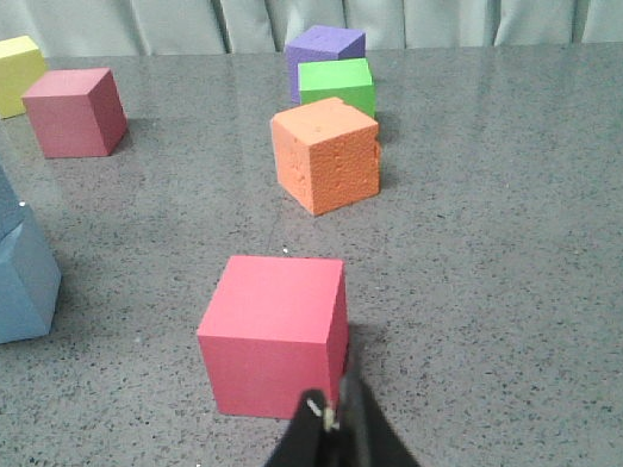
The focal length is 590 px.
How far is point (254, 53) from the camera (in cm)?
73.7
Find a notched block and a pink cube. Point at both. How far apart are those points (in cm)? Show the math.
Notched block: at (323, 139), depth: about 41.3 cm
Pink cube: at (273, 332), depth: about 27.0 cm
Gap across the image: about 12.3 cm
Depth gap = 41.3 - 27.0 = 14.3 cm
Straight-line distance = sqrt(gap across the image^2 + depth gap^2) = sqrt(12.3^2 + 14.3^2) = 18.9 cm
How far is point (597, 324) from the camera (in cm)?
34.2
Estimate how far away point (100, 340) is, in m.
0.359
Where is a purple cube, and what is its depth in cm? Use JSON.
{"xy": [323, 42], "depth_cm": 57.4}
